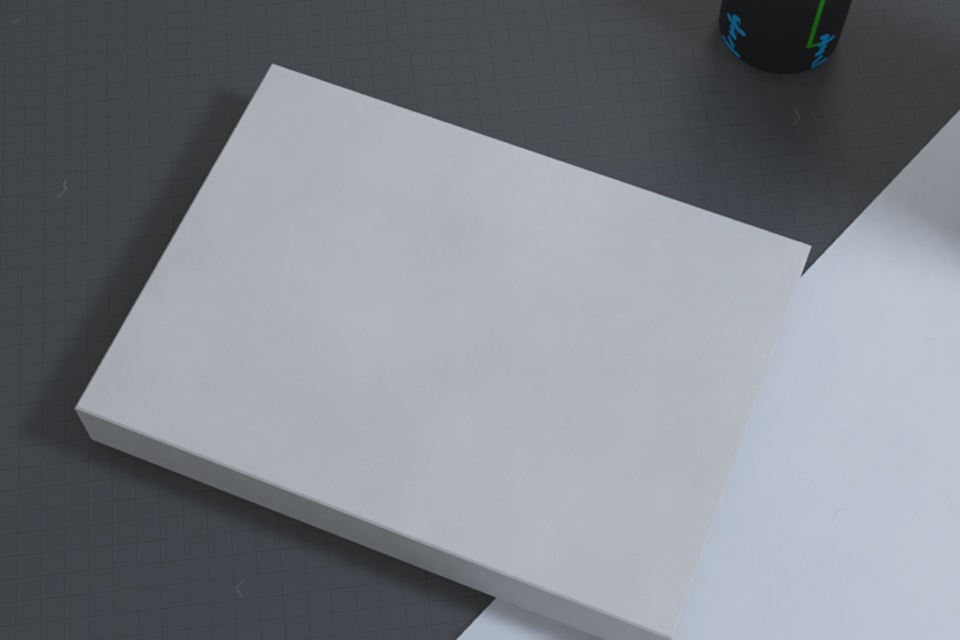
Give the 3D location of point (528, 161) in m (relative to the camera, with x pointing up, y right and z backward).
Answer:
(0.062, 0.019, -0.619)

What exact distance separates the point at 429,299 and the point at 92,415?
0.427 feet

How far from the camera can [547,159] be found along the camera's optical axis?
619mm

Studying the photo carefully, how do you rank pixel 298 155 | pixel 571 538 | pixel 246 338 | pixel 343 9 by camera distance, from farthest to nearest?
pixel 343 9 → pixel 298 155 → pixel 246 338 → pixel 571 538

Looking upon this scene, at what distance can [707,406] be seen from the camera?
1.871 ft

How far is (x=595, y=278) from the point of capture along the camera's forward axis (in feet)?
1.95

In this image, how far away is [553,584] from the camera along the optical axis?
539 millimetres

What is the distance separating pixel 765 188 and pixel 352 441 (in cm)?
21.0

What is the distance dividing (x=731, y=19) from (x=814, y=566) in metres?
0.24

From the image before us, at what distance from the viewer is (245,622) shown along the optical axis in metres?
0.56

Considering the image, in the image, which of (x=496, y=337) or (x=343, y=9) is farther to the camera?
(x=343, y=9)

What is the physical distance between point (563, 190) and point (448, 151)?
0.05 meters

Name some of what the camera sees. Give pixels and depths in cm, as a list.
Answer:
- box [453,354]: 57.9 cm

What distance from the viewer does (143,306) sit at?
58.8 centimetres

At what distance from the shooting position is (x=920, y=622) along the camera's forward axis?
1.851 ft

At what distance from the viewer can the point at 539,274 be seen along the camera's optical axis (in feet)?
1.95

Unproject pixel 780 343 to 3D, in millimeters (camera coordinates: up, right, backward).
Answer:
(-9, 118, -616)
